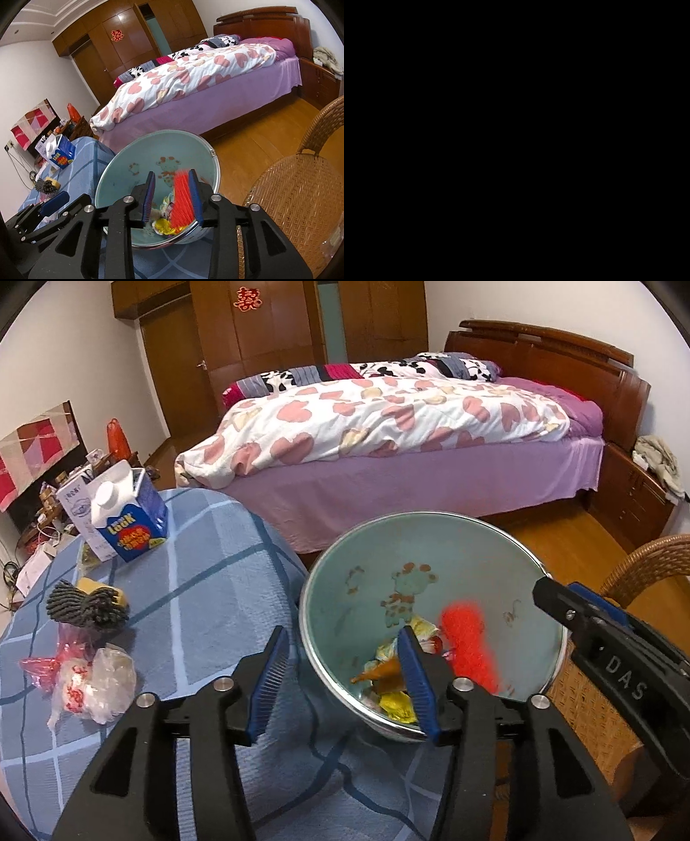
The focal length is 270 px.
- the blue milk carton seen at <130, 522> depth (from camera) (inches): 9.5
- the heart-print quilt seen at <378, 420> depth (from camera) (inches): 26.5
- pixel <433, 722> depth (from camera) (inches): 2.5
